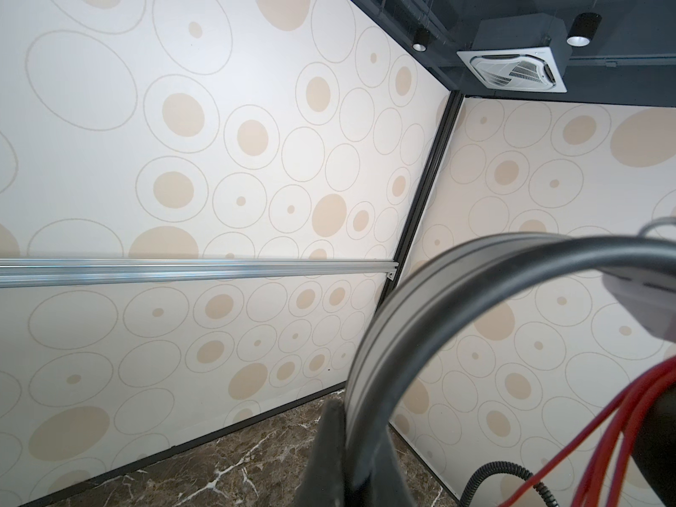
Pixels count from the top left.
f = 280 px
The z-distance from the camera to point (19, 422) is 48.2 centimeters.
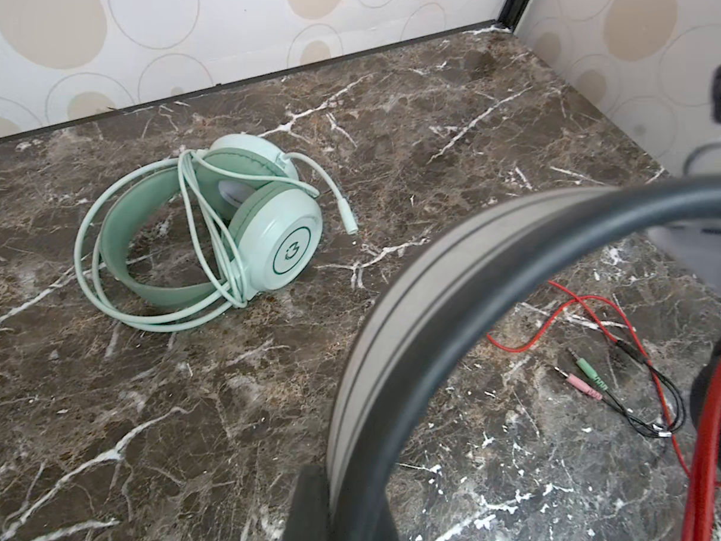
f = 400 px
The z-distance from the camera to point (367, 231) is 47.3 centimeters.
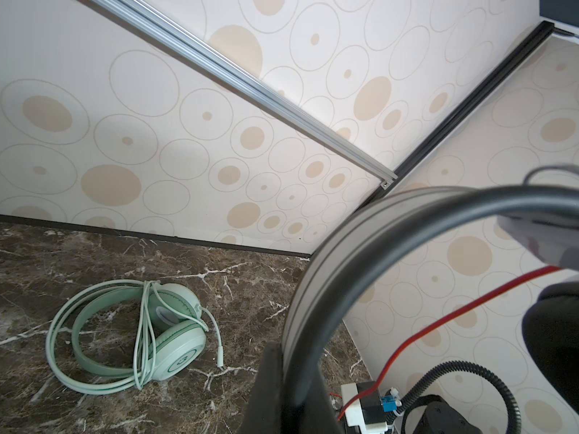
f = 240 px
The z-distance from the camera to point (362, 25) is 47.5 centimeters.
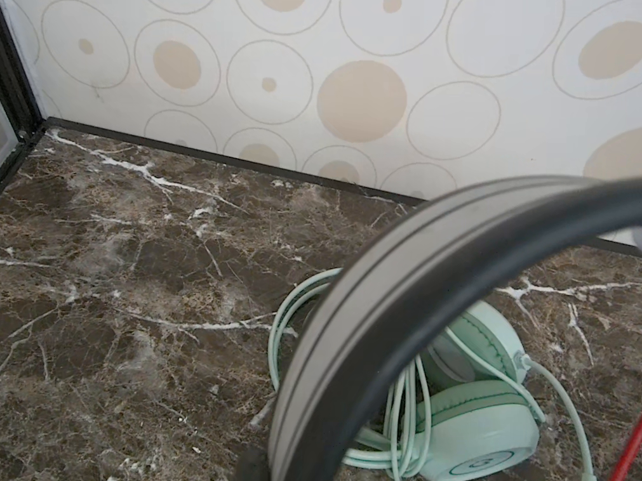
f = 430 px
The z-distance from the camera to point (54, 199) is 46.1 centimeters.
